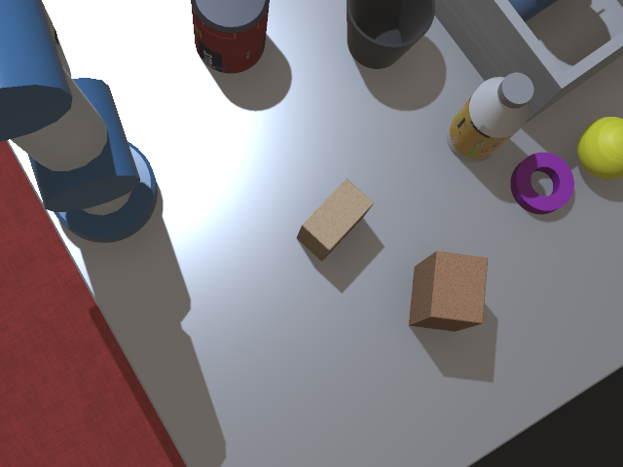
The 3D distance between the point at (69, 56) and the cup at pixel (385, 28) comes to 0.335 meters.
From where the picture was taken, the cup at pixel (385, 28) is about 0.921 meters away.
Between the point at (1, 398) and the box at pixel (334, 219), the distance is 1.003 meters.
